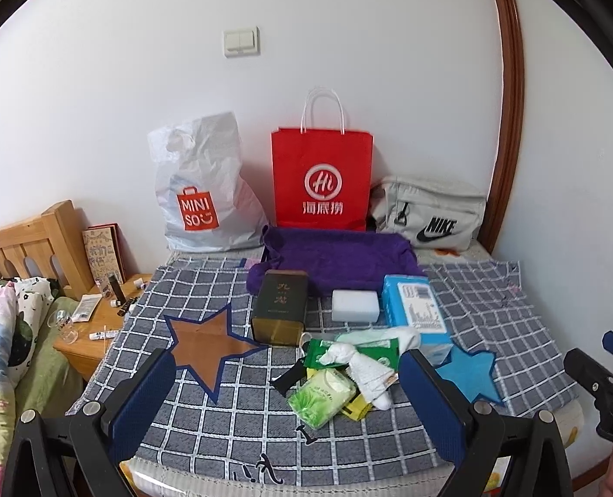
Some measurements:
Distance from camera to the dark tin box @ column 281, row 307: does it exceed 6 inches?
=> yes
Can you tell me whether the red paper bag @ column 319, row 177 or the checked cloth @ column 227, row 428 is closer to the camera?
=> Comparing the red paper bag @ column 319, row 177 with the checked cloth @ column 227, row 428, the nearer to the camera is the checked cloth.
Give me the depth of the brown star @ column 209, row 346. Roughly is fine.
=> The camera is separated from the brown star @ column 209, row 346 by 15 inches.
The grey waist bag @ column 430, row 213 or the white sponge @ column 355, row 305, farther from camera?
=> Measured from the camera, the farther of the grey waist bag @ column 430, row 213 and the white sponge @ column 355, row 305 is the grey waist bag.
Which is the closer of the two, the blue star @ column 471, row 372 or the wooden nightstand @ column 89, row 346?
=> The blue star @ column 471, row 372 and the wooden nightstand @ column 89, row 346 differ in depth, and the closer of them is the blue star.
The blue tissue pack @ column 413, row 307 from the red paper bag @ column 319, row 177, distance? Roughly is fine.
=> The blue tissue pack @ column 413, row 307 and the red paper bag @ column 319, row 177 are 14 inches apart.
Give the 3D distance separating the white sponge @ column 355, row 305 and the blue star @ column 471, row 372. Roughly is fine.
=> The white sponge @ column 355, row 305 and the blue star @ column 471, row 372 sit about 9 inches from each other.
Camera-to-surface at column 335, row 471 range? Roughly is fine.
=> From the lens, the surface at column 335, row 471 is about 9 inches away.
